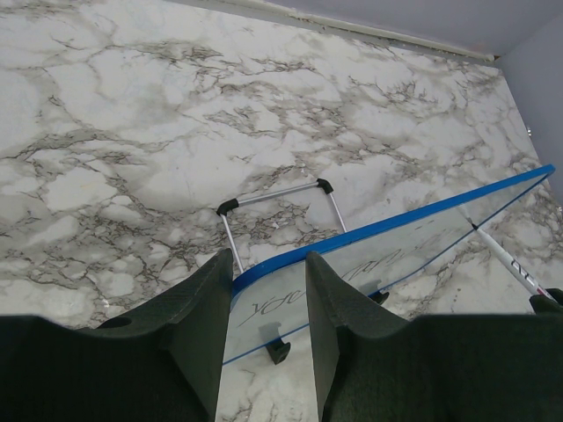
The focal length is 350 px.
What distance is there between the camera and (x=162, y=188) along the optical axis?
356mm

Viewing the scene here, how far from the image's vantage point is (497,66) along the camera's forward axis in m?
0.799

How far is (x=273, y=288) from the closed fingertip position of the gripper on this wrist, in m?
0.032

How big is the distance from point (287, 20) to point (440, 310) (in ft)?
1.569

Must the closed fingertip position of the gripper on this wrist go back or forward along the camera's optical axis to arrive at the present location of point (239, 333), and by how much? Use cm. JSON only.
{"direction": "forward", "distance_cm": 8.1}

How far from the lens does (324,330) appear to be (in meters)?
0.083

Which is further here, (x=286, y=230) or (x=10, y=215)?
(x=286, y=230)

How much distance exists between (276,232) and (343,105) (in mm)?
235

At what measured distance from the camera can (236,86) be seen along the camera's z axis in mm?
436

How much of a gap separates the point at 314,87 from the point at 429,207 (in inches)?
13.72

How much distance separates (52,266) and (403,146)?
48.5cm

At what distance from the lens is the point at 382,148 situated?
20.44 inches

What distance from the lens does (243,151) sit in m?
0.411

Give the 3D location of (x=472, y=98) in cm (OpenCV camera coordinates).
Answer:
(37.5, -23.1, 67.9)

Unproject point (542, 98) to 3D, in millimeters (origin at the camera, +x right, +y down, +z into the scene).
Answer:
(559, -254, 739)

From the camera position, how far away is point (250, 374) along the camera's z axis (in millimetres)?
338

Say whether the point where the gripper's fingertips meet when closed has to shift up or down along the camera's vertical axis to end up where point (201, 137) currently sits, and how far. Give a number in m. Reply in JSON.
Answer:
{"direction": "up", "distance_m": 0.107}

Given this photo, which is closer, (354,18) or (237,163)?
(237,163)

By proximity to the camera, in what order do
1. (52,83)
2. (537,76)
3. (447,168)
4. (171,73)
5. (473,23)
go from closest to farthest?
(52,83) → (171,73) → (447,168) → (473,23) → (537,76)

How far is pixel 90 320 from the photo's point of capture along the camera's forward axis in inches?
11.55

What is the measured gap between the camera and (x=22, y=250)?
0.943 ft

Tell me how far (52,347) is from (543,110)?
0.947 meters

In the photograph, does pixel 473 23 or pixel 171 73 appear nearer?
pixel 171 73

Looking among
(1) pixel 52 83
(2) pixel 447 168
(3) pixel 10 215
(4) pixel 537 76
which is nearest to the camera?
(3) pixel 10 215

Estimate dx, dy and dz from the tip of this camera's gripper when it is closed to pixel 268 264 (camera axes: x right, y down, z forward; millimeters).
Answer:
(0, 3, 5)

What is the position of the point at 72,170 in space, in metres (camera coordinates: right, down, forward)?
(-0.200, -0.042, 0.323)

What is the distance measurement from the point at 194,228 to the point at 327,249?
0.228 meters
